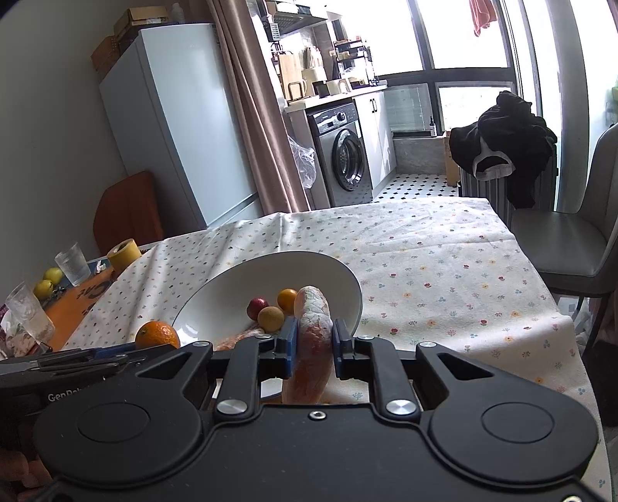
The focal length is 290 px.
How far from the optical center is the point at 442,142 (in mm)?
2262

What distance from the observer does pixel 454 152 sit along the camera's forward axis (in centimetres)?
100.8

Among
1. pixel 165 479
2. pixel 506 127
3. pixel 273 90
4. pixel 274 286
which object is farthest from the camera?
pixel 273 90

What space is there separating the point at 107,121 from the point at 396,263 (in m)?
1.488

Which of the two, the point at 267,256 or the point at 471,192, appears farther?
the point at 471,192

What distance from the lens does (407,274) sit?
324 millimetres

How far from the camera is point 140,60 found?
732mm

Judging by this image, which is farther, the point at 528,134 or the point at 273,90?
the point at 273,90

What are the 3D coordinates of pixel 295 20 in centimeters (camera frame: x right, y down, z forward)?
(-15.6, -173.2, 160.5)

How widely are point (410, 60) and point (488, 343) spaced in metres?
2.786

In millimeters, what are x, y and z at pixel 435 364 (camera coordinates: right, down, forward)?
(35, 32, 75)

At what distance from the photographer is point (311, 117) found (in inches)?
60.08

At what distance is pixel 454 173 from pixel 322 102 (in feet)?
4.083

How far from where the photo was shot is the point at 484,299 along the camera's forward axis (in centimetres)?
25.8

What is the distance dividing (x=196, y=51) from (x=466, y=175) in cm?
122.8

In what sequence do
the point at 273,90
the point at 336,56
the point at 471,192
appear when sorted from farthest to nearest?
1. the point at 336,56
2. the point at 273,90
3. the point at 471,192

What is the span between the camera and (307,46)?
87.32 inches

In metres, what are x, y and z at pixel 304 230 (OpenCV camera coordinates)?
(-0.021, -0.041, 0.483)

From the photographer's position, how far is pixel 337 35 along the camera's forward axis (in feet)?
7.378

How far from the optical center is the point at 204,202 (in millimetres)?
1055

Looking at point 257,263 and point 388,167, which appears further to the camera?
point 388,167

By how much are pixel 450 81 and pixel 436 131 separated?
0.523 metres

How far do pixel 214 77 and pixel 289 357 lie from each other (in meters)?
1.259
